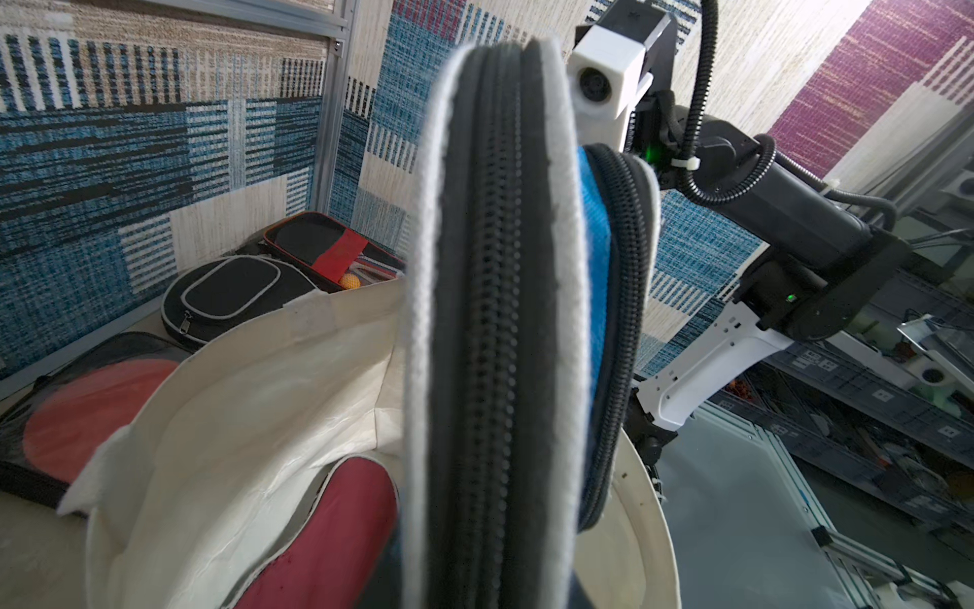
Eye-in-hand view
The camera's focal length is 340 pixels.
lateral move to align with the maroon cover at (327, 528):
left 13 centimeters
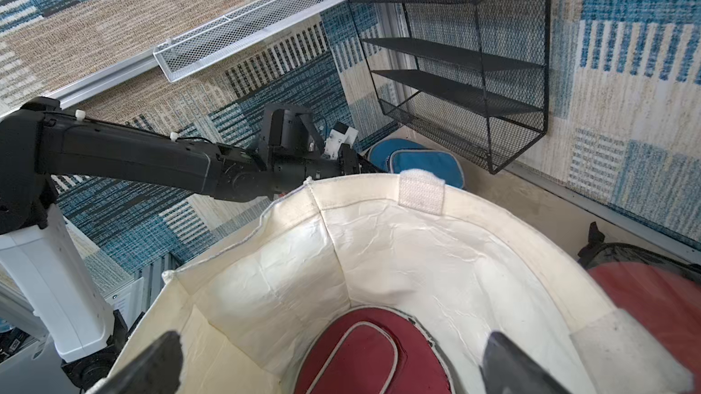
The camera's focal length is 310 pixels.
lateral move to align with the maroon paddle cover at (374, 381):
right 4 centimeters
